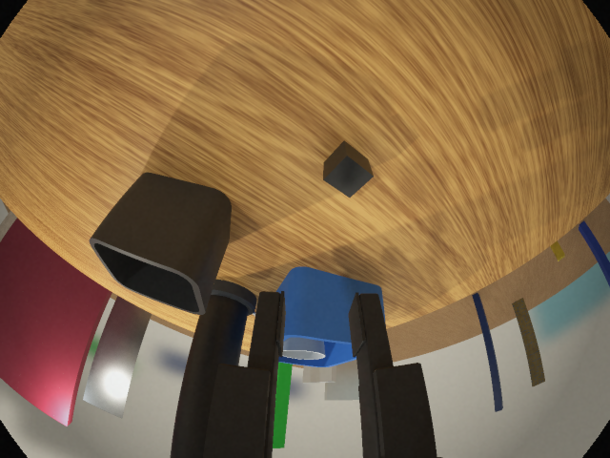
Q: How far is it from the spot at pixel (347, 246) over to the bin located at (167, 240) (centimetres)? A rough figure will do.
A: Approximately 16 centimetres.
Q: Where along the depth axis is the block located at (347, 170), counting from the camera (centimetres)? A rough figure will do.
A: Maybe 13 centimetres.
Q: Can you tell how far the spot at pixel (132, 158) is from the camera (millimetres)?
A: About 156 millimetres from the camera.
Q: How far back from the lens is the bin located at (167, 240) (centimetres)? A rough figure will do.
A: It's 13 centimetres away.
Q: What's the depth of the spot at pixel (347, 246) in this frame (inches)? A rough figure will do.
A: About 9 inches from the camera.
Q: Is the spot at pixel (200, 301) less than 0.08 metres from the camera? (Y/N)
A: N
